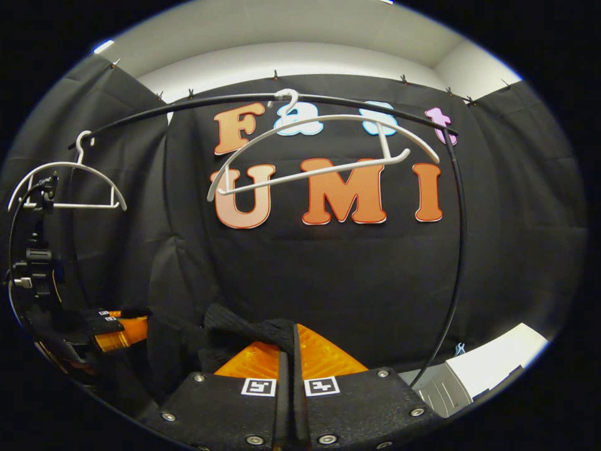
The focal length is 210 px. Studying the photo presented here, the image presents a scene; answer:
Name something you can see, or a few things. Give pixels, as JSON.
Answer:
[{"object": "garment", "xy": [240, 332]}]

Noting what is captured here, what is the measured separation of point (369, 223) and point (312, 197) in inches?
11.13

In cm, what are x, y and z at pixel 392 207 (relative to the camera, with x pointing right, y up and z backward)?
(41.7, 9.3, -83.5)

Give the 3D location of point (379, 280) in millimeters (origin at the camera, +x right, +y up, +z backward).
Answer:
(371, -289, -850)

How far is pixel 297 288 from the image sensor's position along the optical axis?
34.35 inches

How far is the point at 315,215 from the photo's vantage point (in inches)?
34.10

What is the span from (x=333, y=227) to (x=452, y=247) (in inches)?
26.40

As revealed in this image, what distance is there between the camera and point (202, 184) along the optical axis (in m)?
0.909

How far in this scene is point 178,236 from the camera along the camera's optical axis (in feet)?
2.963

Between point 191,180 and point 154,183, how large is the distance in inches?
9.05

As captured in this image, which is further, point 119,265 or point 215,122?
point 215,122

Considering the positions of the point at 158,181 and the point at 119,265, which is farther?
the point at 158,181

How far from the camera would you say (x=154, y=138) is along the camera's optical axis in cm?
84.0

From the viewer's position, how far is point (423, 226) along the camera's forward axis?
2.710 feet

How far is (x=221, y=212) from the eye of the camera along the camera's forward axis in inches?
35.06

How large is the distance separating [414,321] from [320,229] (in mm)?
784

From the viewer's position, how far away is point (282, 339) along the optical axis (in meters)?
0.111
